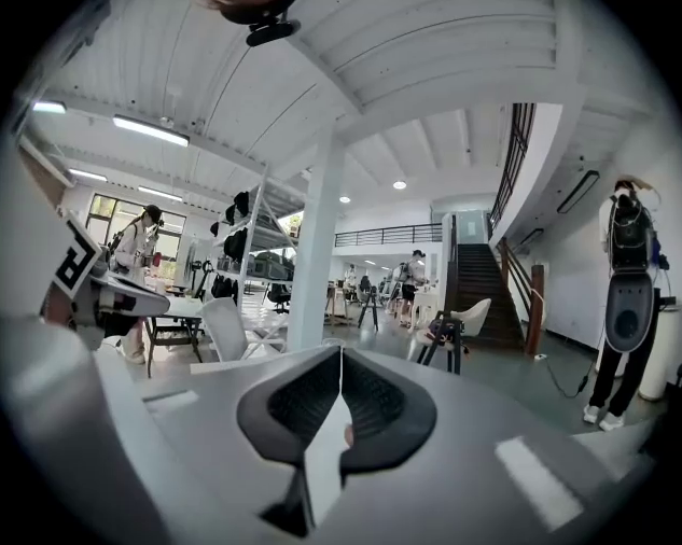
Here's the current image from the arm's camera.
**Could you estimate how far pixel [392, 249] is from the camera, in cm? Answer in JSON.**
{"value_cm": 590.4}

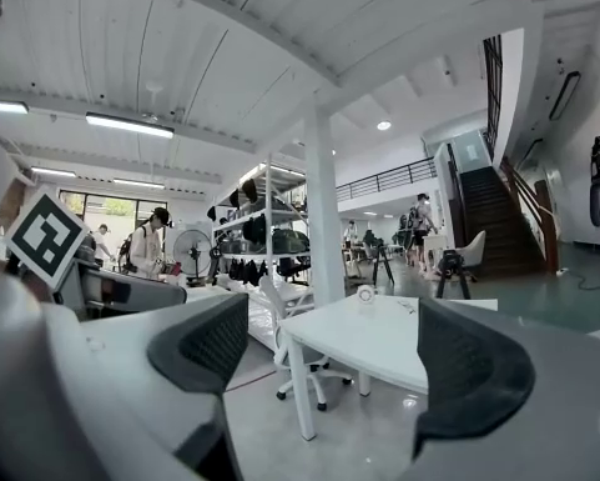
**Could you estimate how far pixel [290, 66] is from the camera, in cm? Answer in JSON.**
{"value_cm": 141.4}

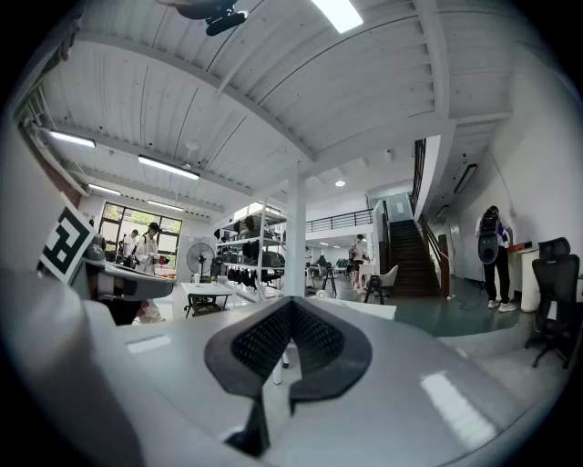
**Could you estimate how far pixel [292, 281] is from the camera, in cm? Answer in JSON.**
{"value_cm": 190.7}

